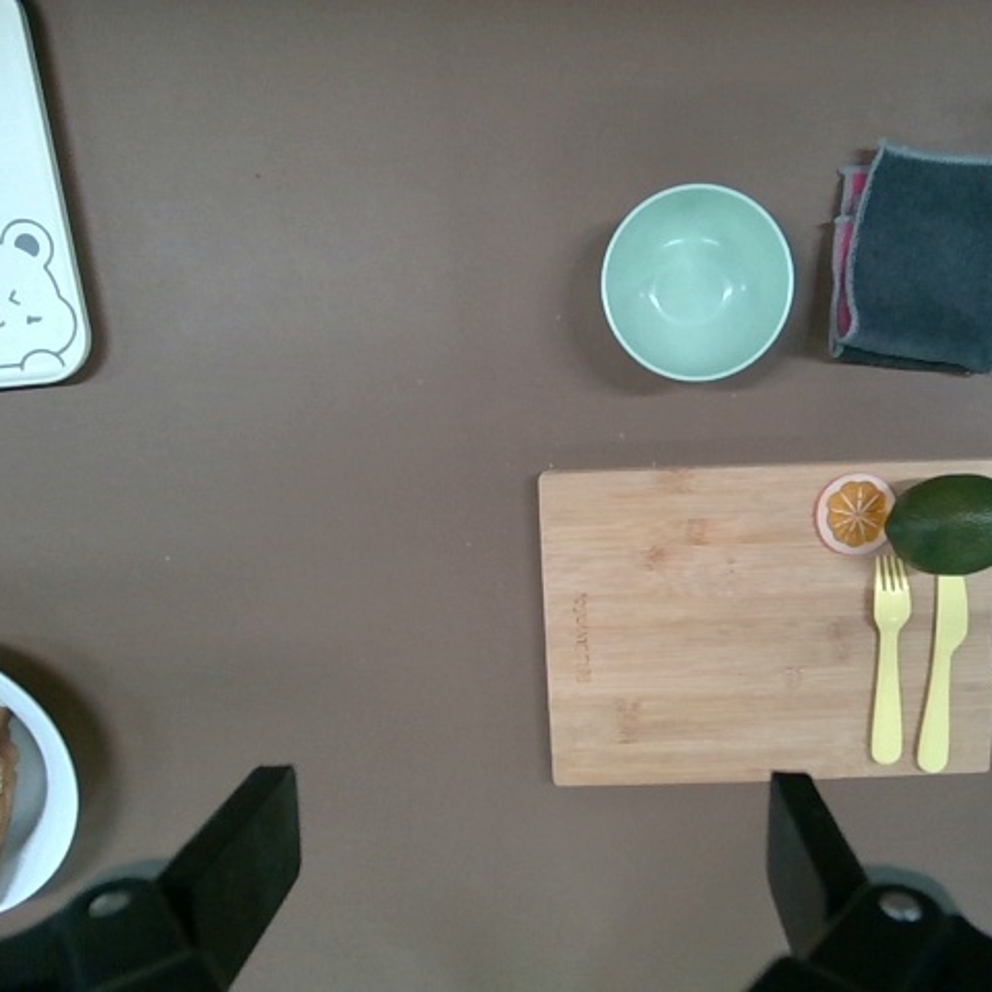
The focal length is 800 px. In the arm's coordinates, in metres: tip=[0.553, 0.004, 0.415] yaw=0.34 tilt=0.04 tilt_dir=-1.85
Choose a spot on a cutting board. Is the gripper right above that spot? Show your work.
Cutting board: at (716, 641)
Going straight down, the gripper lands at: (586, 498)
Offset right in the image: about 0.092 m
Offset up in the image: about -0.107 m
Image right, in the arm's axes = (cos(yaw), sin(yaw)) = (cos(0.34), sin(0.34)) = (0.943, 0.333)
Image up, in the arm's axes = (-sin(yaw), cos(yaw)) = (-0.333, 0.943)
Move = offset right * image right + offset up * image up = 0.092 * (0.943, 0.333) + (-0.107) * (-0.333, 0.943) = (0.122, -0.070) m
Target = tip + move = (0.553, 0.004) + (0.122, -0.070) = (0.675, -0.066) m
Distance to move = sqrt(0.122^2 + (-0.070)^2) = 0.141 m
Lined up (within 0.02 m)? 0.141 >= 0.02, so no
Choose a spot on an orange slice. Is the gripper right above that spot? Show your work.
Orange slice: at (858, 501)
Going straight down, the gripper lands at: (586, 498)
Offset right in the image: about 0.189 m
Offset up in the image: about -0.003 m
Image right, in the arm's axes = (cos(yaw), sin(yaw)) = (cos(0.34), sin(0.34)) = (0.943, 0.333)
Image up, in the arm's axes = (-sin(yaw), cos(yaw)) = (-0.333, 0.943)
Move = offset right * image right + offset up * image up = 0.189 * (0.943, 0.333) + (-0.003) * (-0.333, 0.943) = (0.179, 0.060) m
Target = tip + move = (0.553, 0.004) + (0.179, 0.060) = (0.732, 0.064) m
Distance to move = sqrt(0.179^2 + 0.060^2) = 0.189 m
Lined up (within 0.02 m)? 0.189 >= 0.02, so no
